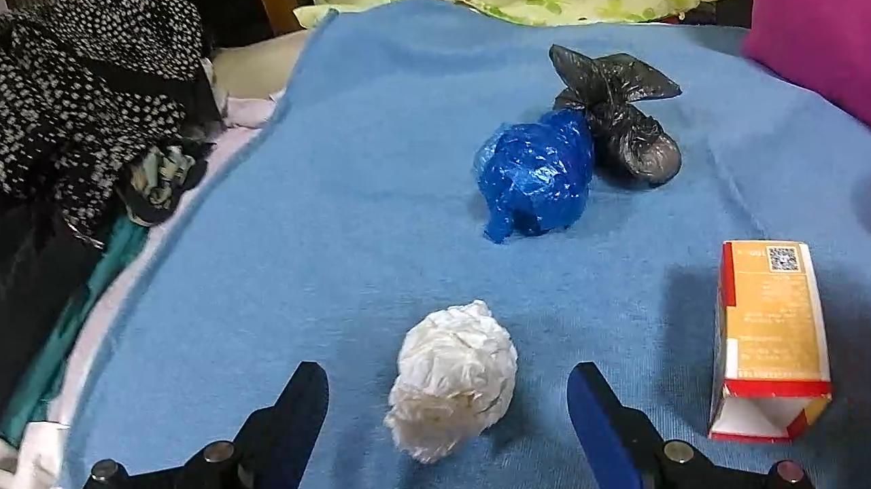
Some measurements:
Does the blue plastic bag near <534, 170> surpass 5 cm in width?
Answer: Yes
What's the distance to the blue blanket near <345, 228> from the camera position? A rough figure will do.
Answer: 32 cm
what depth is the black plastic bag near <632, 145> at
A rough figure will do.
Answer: 25 cm
